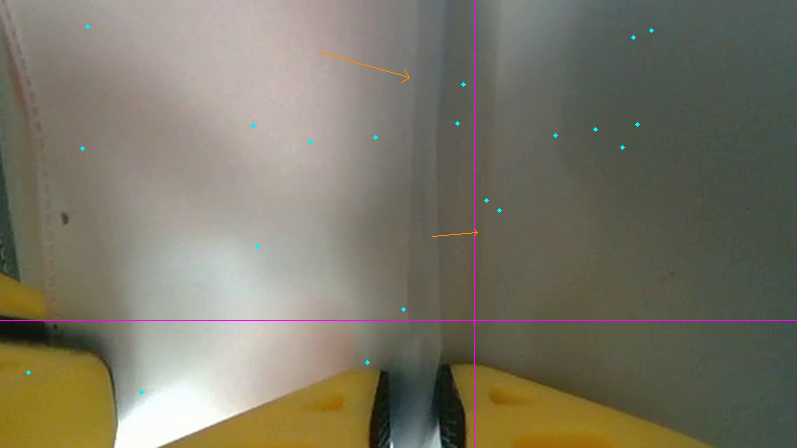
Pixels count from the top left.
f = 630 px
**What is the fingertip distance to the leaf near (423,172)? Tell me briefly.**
My estimate: 3.7 cm.

